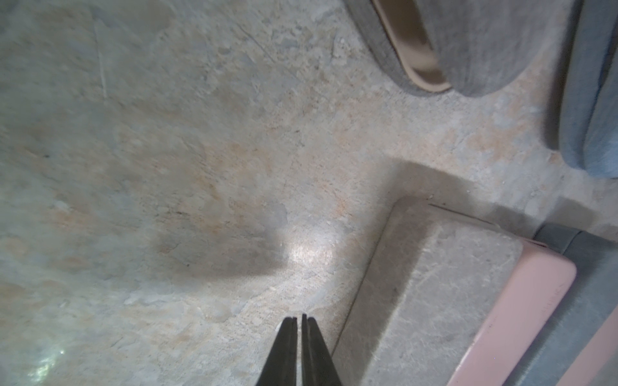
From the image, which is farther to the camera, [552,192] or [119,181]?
[552,192]

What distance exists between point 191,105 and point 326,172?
6.2cm

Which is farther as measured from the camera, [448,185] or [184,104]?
[448,185]

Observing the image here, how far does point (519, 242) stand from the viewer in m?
0.104

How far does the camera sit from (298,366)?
0.131 metres

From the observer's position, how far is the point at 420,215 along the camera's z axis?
0.097 metres

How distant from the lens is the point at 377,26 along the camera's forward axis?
0.076 metres

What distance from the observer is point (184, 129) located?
0.273ft

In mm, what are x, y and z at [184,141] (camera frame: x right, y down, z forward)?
(-45, -22, 85)

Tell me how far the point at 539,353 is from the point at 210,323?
213 mm

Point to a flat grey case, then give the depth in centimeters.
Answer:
(435, 294), 10.2 centimeters

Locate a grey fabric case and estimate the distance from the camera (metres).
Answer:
(484, 50), 0.059 metres

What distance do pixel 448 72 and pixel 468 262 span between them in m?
0.079

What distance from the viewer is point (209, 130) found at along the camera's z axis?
0.085 m

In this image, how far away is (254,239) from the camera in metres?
0.105

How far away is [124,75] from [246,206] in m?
0.061

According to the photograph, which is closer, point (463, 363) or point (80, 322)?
point (80, 322)

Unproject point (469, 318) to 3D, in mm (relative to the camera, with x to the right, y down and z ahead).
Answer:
(88, 57, 112)

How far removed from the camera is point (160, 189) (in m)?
0.087
